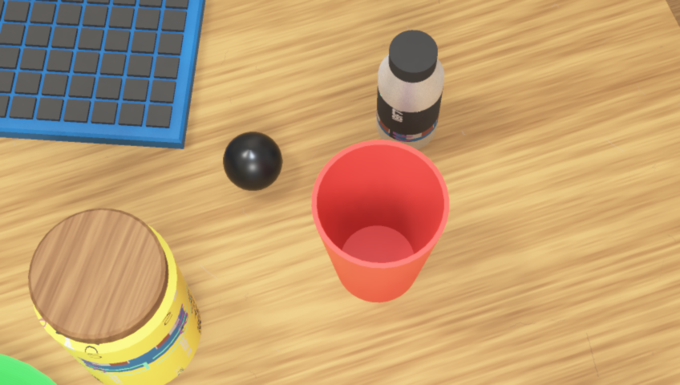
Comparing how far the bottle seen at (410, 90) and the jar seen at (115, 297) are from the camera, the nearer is the jar.
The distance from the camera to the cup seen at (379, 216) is 27.5 inches.
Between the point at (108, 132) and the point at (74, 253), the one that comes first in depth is the point at (74, 253).
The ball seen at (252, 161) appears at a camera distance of 27.3 inches.
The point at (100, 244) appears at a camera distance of 22.8 inches.
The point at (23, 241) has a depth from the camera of 28.2 inches.
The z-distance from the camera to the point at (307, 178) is 28.7 inches.
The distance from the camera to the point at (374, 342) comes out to 27.0 inches.
